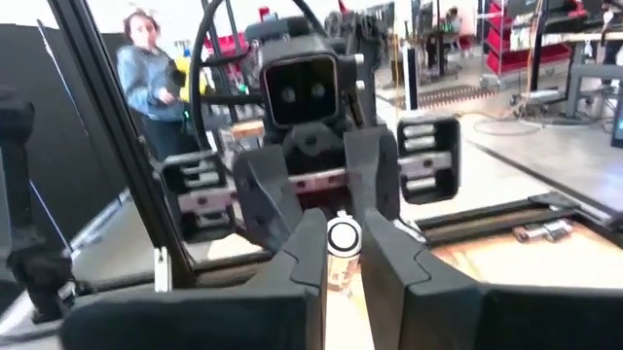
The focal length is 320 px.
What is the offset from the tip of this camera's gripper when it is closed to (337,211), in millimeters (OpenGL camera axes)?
(7, -7, -98)

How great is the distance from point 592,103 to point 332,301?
414.8 cm

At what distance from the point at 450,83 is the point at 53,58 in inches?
212.70

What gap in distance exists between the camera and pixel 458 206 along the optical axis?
68.0 cm

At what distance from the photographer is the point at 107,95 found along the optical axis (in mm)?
448

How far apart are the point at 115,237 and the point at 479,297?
10.676ft

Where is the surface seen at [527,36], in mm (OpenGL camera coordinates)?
(2728, 1721, -3944)

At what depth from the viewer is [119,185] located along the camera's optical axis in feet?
11.07

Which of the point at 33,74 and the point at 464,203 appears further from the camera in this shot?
the point at 33,74

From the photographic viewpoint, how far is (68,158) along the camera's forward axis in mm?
2732

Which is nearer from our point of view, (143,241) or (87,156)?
(143,241)

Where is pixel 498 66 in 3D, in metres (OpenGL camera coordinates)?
(2.871, 1.623, -4.779)

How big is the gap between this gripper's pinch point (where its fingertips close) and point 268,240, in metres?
0.08

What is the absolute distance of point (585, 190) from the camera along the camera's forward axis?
2.19m

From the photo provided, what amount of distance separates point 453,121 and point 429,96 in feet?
17.69

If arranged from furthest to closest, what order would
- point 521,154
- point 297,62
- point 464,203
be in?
point 521,154 > point 464,203 > point 297,62

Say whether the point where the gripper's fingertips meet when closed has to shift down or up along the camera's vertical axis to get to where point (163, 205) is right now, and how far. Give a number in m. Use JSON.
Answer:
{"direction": "down", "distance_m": 0.035}

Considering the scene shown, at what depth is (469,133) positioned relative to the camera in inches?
141.91

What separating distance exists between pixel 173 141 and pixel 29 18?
1806mm

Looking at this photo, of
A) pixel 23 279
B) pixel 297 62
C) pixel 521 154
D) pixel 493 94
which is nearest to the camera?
pixel 297 62

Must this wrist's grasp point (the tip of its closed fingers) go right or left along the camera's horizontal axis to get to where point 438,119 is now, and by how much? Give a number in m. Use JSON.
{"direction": "right", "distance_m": 0.069}

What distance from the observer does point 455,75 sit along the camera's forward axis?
546.8cm

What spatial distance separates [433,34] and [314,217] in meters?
5.89

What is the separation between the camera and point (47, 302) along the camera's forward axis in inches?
22.21

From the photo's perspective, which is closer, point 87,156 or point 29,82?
point 29,82

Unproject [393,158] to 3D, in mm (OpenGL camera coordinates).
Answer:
(48, 8, -182)

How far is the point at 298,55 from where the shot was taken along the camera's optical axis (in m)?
0.18
